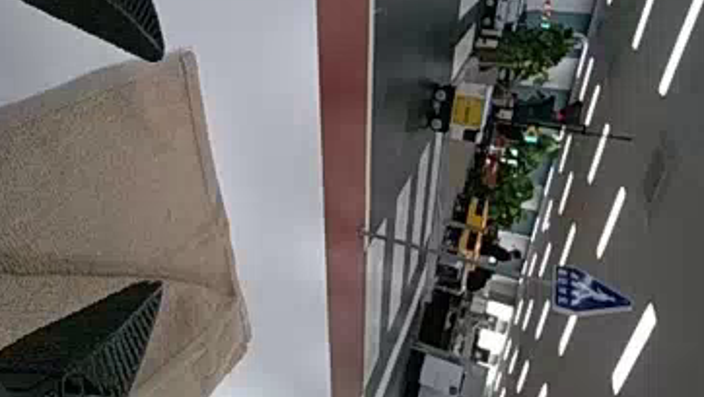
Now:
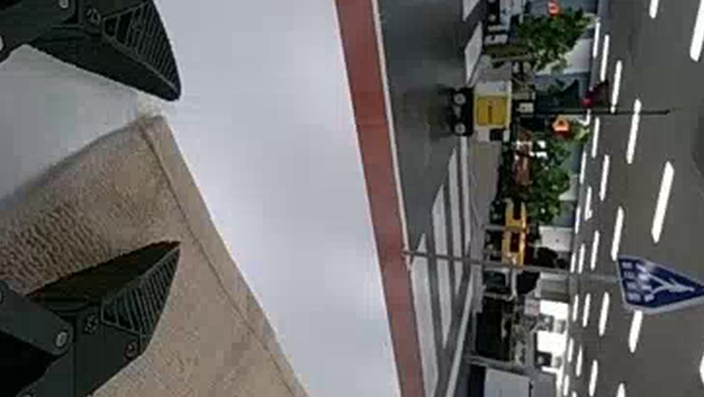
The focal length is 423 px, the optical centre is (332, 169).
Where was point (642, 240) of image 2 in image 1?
[587, 255]
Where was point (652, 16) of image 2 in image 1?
[634, 48]
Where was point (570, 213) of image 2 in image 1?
[529, 222]
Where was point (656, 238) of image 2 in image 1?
[599, 255]
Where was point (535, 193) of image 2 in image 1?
[499, 197]
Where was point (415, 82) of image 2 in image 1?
[400, 73]
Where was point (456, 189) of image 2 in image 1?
[424, 182]
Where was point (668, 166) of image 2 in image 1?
[620, 192]
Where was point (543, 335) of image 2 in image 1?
[485, 333]
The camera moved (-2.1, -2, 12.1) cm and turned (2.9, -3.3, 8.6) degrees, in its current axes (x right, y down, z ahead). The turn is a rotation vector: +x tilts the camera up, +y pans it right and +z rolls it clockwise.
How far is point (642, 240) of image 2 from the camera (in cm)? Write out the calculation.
In image 1: (587, 255)
Lens distortion: small
Without the rotation = (587, 255) rotated by (-2.9, 3.3, -8.6) degrees = (636, 238)
Parallax in x = 636 - 642 = -6 px, too small to triangulate
Depth by eye ≈ 646.3 cm
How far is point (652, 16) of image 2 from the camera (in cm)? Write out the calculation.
In image 1: (634, 48)
Lens distortion: small
Without the rotation = (634, 48) rotated by (-2.9, 3.3, -8.6) degrees = (646, 20)
Parallax in x = 646 - 652 = -6 px, too small to triangulate
Depth by eye ≈ 685.4 cm
